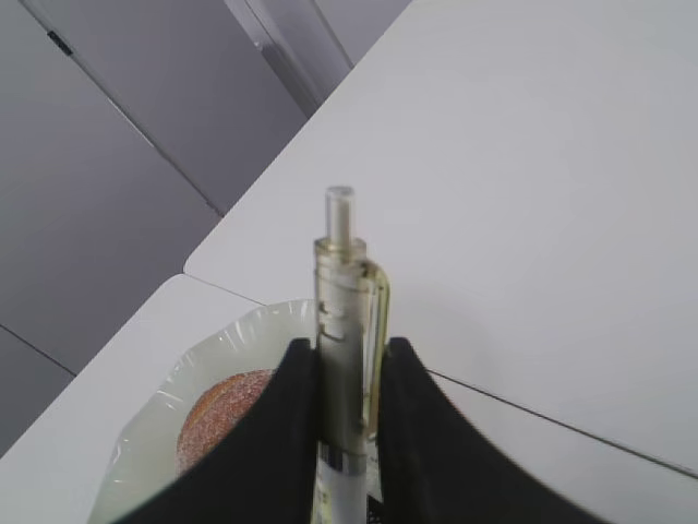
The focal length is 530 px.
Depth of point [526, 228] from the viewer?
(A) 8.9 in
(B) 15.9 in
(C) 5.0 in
(B) 15.9 in

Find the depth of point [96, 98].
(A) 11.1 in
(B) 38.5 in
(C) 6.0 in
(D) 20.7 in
(B) 38.5 in

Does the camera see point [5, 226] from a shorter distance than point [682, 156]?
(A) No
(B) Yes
(A) No

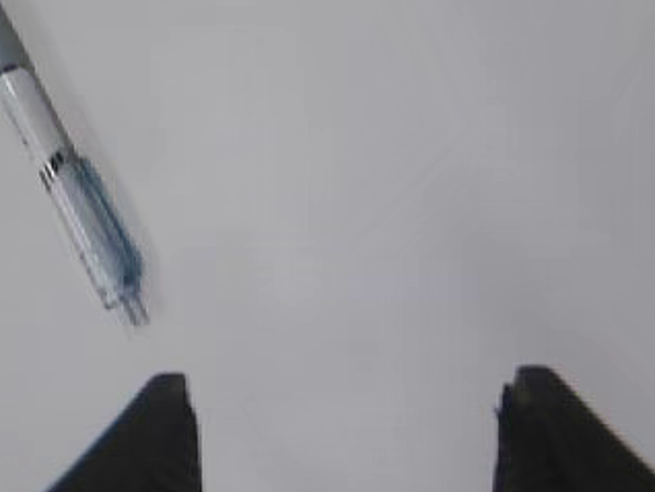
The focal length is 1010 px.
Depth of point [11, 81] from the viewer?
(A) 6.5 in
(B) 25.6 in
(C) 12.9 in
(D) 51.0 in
(C) 12.9 in

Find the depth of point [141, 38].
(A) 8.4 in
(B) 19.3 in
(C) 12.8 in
(C) 12.8 in

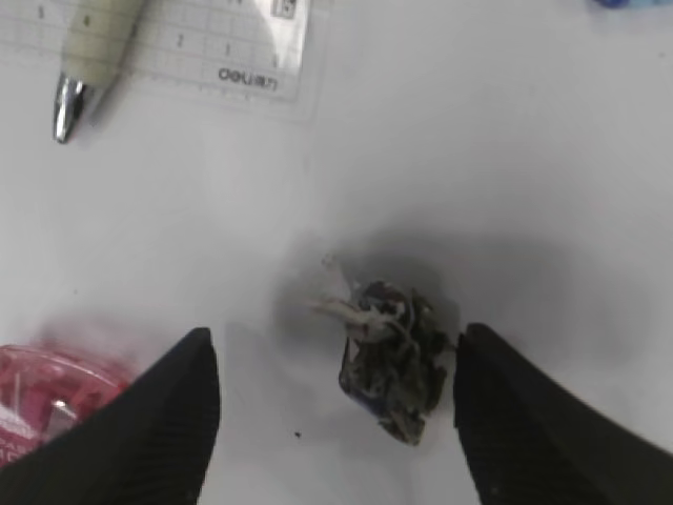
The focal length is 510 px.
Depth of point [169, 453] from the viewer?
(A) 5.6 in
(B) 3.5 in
(B) 3.5 in

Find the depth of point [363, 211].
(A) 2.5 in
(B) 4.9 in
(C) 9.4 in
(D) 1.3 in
(B) 4.9 in

